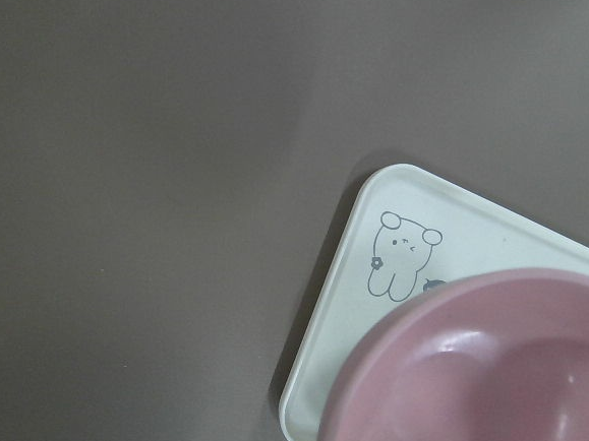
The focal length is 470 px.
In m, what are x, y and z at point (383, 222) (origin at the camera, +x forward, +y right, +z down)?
(0.351, 0.065, 0.001)

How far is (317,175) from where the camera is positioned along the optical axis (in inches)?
12.86

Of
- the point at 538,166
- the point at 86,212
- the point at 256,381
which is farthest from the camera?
the point at 538,166

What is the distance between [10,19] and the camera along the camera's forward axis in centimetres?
24.5

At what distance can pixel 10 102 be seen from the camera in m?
0.250

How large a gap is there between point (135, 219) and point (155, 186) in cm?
2.3

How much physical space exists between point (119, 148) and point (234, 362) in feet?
0.526

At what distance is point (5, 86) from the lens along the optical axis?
9.78 inches

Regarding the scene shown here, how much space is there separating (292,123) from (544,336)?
7.51 inches

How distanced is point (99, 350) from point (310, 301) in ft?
0.471

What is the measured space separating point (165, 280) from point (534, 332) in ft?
0.679

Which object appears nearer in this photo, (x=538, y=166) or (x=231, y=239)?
(x=231, y=239)

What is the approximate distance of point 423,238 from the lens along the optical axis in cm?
36.8

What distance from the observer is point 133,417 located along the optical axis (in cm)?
30.3

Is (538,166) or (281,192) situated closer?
(281,192)

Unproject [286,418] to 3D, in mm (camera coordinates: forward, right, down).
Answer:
(339, -6, 142)

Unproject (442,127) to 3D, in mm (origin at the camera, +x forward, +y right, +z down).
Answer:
(360, 111, -70)

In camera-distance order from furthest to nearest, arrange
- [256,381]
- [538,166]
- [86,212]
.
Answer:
1. [538,166]
2. [256,381]
3. [86,212]

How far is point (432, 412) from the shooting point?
216 millimetres

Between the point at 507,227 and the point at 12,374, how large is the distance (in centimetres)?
37.4

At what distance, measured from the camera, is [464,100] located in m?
0.364

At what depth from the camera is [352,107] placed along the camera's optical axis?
0.329 meters
